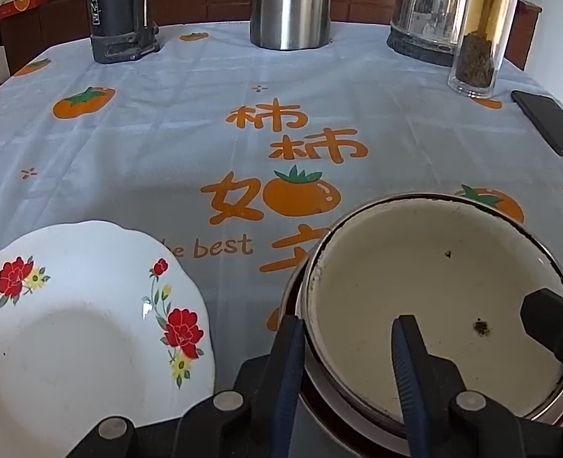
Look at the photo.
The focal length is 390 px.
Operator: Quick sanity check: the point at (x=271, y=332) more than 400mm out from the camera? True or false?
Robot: false
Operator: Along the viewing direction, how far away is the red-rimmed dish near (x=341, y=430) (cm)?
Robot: The camera is 11.3cm from the red-rimmed dish near (x=341, y=430).
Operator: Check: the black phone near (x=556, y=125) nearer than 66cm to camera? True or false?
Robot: true
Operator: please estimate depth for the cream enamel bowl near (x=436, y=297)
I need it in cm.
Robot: Maybe 15.8cm.
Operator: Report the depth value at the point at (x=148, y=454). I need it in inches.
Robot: Depth: 2.7in.
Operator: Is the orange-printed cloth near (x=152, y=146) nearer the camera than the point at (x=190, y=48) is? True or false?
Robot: true
